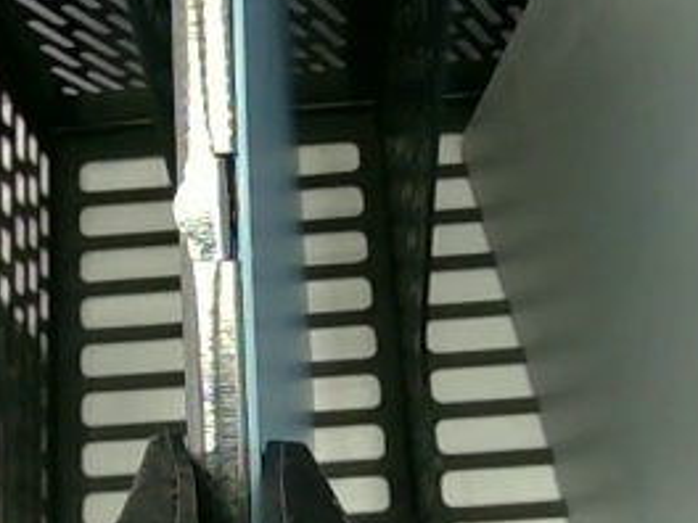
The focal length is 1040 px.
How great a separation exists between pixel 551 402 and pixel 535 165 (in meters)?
0.105

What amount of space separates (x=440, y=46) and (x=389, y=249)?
0.222 meters

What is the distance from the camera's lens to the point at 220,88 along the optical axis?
0.440ft

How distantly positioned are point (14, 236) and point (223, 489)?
1.077ft

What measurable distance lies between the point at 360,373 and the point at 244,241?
361 millimetres

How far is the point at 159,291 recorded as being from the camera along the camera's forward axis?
50.0 cm

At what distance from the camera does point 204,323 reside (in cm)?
13.2

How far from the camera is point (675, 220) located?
330mm

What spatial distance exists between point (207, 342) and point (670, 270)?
236 mm

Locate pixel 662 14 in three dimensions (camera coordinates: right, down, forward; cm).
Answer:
(9.1, -7.2, 31.9)

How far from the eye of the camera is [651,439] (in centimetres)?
36.8

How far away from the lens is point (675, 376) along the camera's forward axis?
34.5 cm

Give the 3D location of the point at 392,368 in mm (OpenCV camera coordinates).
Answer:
(19, 50, 489)

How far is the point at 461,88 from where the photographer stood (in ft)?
1.655

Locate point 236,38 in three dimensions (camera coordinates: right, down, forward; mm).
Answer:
(-15, -29, 135)

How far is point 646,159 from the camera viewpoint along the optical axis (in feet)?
1.121

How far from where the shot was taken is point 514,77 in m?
0.444
